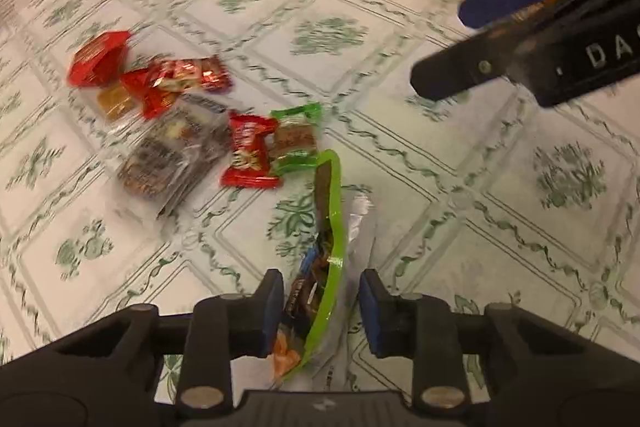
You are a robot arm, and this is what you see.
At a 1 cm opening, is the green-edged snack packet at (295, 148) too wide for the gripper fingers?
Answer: yes
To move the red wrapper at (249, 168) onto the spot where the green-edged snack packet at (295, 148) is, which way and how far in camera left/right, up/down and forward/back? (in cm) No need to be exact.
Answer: 2 right, 1 up and 0 back
